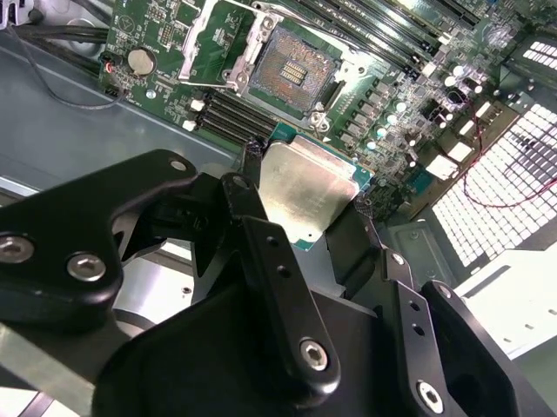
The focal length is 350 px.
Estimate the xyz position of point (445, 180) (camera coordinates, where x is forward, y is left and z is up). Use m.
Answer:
(0.308, -0.151, 0.024)

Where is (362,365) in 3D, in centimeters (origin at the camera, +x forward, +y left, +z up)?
(7.7, -1.9, -3.6)

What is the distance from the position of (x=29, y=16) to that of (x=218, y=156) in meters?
0.183

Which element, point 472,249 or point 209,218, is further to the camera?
point 472,249

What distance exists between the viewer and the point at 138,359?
0.189 feet

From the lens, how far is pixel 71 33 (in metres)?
0.277

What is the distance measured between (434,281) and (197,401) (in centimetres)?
8.9

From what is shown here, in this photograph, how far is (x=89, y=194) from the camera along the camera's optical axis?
79 millimetres

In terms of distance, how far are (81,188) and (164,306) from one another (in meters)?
0.360

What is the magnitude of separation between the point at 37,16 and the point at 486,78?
36.6cm

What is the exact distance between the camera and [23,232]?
63mm

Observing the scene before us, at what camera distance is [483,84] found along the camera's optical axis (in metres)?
0.280

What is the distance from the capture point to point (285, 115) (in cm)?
30.1

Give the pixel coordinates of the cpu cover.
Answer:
[201,44]

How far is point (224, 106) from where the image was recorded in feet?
0.978

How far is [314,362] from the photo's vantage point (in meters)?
0.063

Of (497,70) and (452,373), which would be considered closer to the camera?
(452,373)

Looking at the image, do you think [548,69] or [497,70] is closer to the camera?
[548,69]

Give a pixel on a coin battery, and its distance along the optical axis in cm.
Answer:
[138, 62], 27.6 cm
